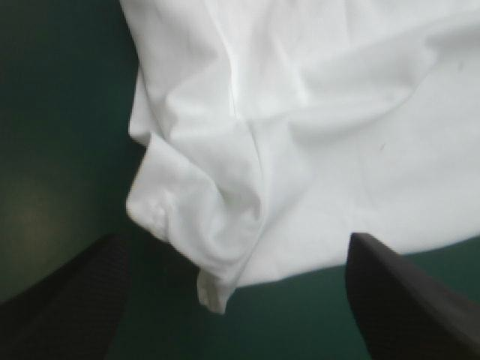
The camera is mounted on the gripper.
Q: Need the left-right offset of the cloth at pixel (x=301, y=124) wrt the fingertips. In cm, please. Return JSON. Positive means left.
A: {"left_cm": -3.8}
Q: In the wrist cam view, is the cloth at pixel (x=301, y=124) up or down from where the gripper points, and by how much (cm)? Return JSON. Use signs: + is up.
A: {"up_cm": 1.4}
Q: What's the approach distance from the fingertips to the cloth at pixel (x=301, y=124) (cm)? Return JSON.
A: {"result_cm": 11.7}
